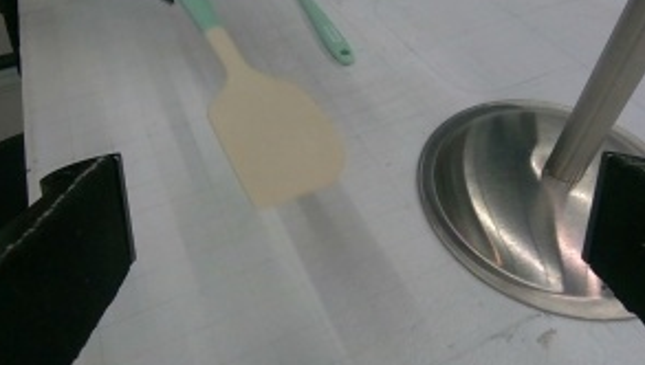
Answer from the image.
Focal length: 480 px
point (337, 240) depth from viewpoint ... 9.9 inches.
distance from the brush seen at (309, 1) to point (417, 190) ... 8.2 inches.
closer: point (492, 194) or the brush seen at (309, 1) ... Point (492, 194).
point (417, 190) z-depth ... 10.7 inches.
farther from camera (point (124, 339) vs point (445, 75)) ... Point (445, 75).
